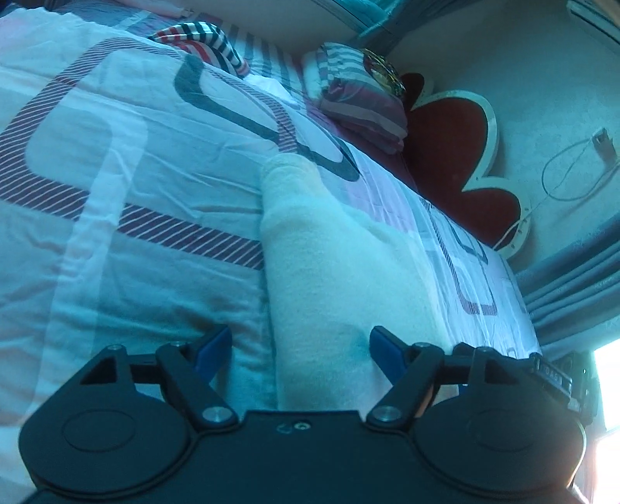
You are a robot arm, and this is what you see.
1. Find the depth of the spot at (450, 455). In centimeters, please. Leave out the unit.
4.3
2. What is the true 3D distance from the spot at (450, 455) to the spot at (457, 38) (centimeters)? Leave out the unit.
225.0
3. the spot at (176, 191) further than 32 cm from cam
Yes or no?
No.
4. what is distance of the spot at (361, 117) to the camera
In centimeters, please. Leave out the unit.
116.4
